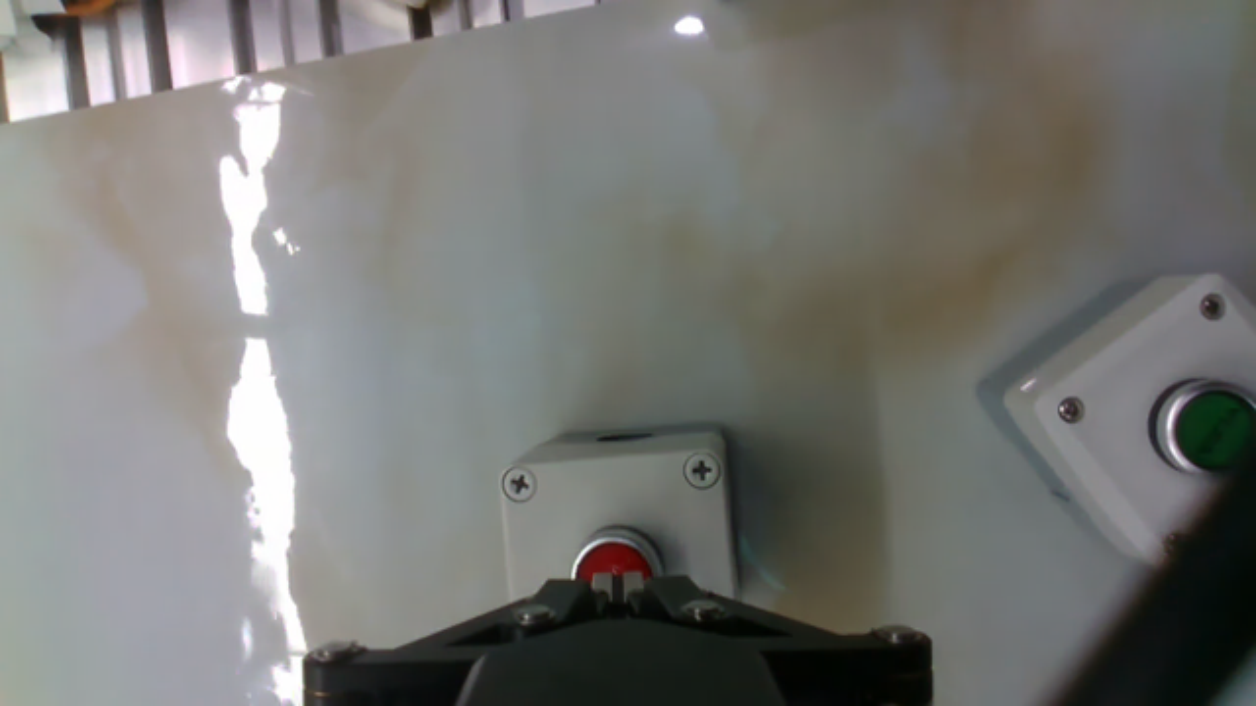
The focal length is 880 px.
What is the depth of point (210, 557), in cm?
38.7
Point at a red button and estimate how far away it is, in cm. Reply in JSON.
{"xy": [621, 557], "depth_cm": 26.7}
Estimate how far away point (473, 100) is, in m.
0.370
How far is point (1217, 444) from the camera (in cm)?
26.0
